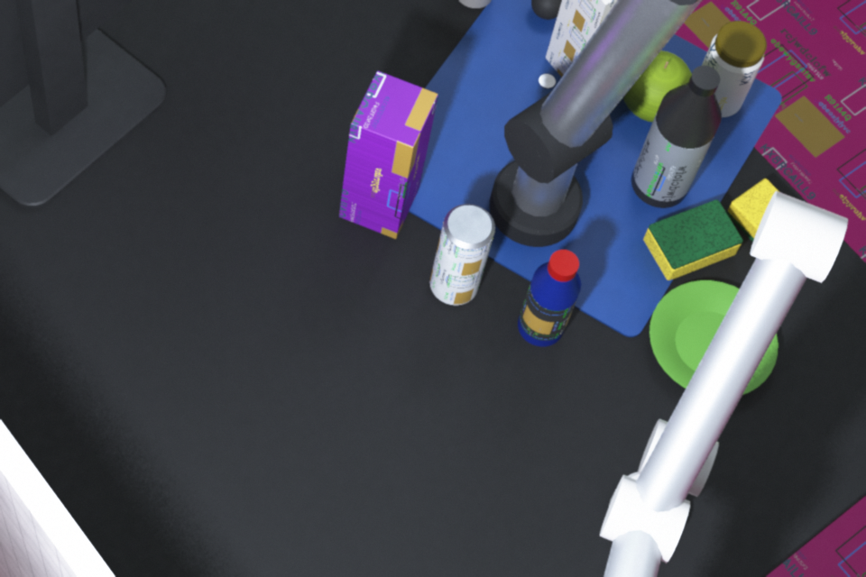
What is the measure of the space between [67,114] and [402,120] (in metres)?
0.40

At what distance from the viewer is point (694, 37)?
3135 mm

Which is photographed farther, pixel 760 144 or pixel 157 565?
pixel 760 144

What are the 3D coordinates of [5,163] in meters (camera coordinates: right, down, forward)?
(-0.462, -0.135, 1.893)

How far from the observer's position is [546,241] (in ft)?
6.28

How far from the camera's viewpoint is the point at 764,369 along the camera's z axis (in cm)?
187.4

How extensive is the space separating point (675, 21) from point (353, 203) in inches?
19.30

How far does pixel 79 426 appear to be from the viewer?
1.77 meters

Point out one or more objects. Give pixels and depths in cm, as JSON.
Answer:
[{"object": "coin", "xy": [547, 81], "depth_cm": 202.9}]

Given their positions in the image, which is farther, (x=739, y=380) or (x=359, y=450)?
(x=359, y=450)

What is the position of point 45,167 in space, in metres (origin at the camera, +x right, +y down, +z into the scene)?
(-0.420, -0.132, 1.897)

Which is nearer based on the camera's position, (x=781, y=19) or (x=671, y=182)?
(x=671, y=182)

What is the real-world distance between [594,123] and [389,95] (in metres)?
0.21

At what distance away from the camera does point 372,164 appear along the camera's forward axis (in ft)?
5.91

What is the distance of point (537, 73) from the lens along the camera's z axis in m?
2.04

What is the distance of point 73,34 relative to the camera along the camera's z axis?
1809 millimetres

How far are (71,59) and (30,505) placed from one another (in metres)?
0.74

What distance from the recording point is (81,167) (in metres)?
1.90
